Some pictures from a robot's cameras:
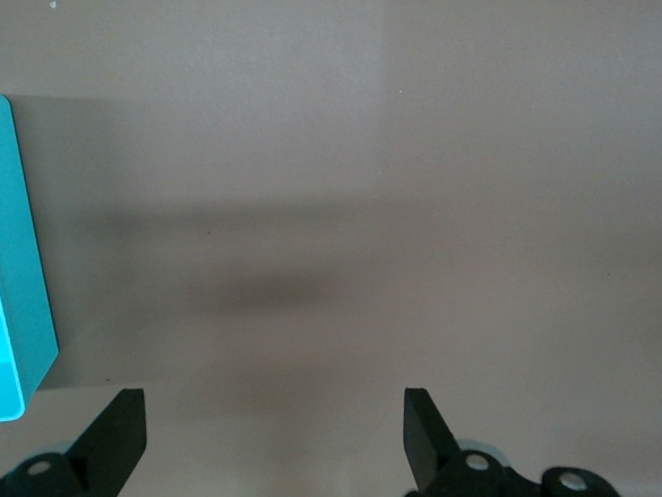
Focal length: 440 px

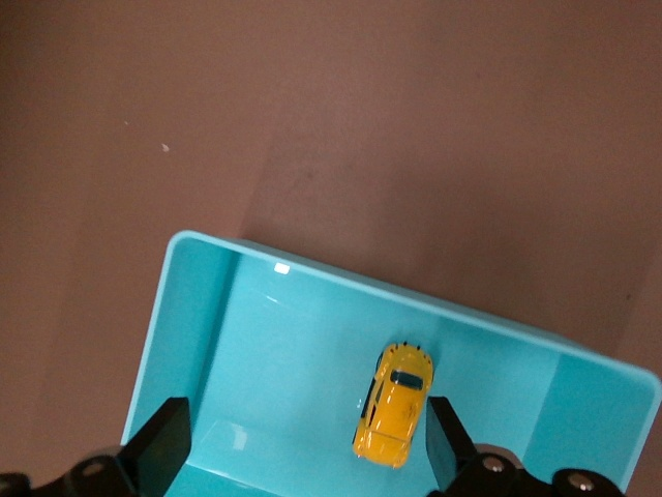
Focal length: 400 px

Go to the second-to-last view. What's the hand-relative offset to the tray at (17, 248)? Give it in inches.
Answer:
Reaching the tray at (17, 248) means the fingers travel 10.8 inches to the left, 0.8 inches up and 10.6 inches forward.
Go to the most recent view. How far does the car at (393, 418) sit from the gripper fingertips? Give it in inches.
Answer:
Measured at the fingertips, my distance to the car at (393, 418) is 5.9 inches.
